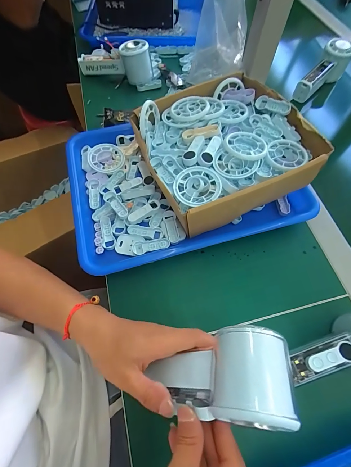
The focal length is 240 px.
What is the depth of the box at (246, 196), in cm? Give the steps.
Opposite edges: (154, 179), (298, 110)
Physical span: about 23.0 cm
Span in the image = sqrt((298 - 154)^2 + (179 - 110)^2) = 160 px
Depth = focal length * physical span / span in the image = 240 * 23.0 / 160 = 34.5 cm
